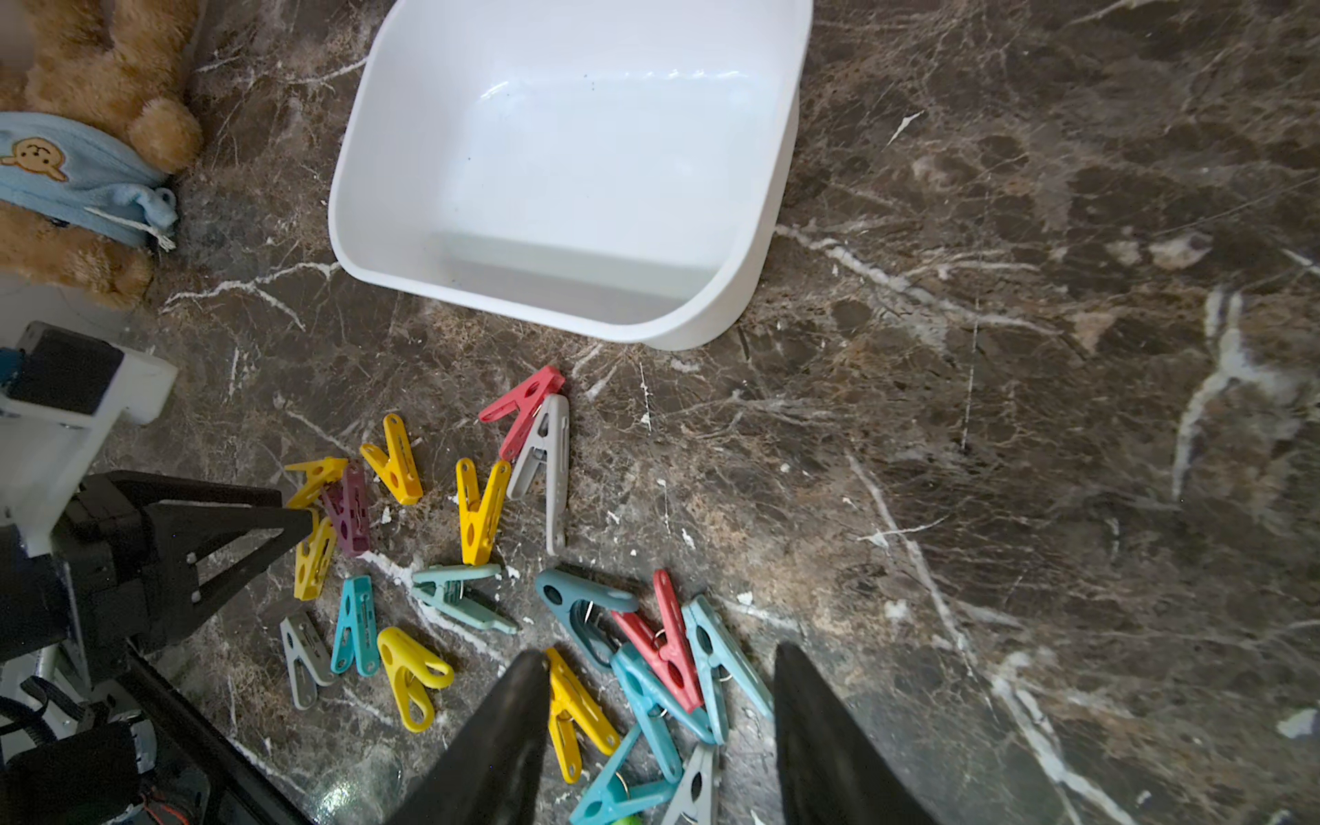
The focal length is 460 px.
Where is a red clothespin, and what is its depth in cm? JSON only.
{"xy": [524, 399], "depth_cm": 25.6}
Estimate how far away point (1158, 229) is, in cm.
17.1
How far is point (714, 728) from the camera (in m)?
0.20
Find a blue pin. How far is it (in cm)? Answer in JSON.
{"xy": [355, 628], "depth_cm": 28.7}
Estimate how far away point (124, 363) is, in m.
0.22
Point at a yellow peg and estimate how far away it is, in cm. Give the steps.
Position in the image: (414, 668)
Edges: (391, 684), (448, 665)
Apparent size = sqrt((448 - 391)**2 + (684 - 665)**2) = 60 px
Real size ~ 3.5 cm
Depth = focal length * real size / apparent size = 460 * 3.5 / 60 = 26.8 cm
